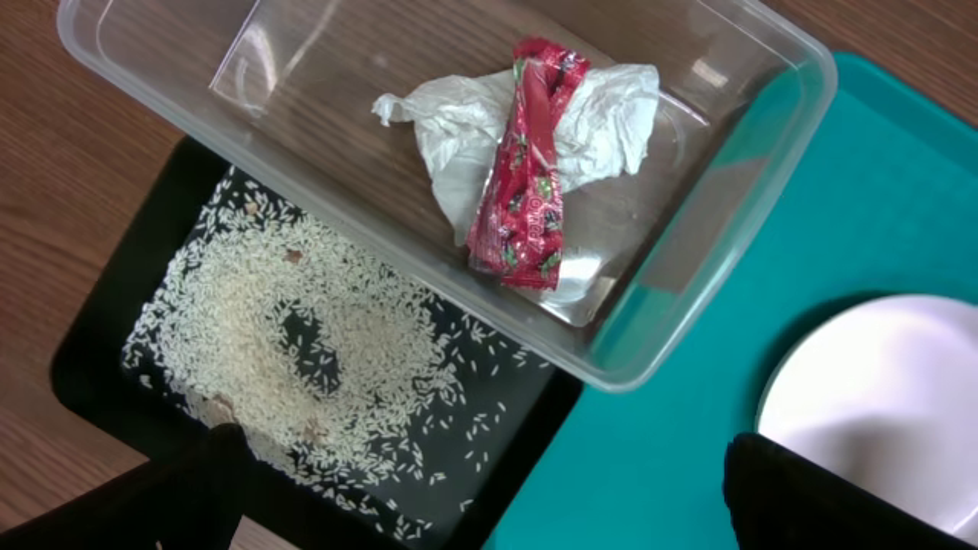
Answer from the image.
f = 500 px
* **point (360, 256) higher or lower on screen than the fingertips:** higher
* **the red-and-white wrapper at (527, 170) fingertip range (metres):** 0.187
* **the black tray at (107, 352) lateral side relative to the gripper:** left
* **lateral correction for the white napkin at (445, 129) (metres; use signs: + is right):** -0.024
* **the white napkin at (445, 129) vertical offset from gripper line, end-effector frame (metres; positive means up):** 0.027
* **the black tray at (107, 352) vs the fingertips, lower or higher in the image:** higher
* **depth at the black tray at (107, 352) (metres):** 0.311
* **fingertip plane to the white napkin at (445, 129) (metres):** 0.202
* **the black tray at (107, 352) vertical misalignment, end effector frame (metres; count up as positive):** -0.107
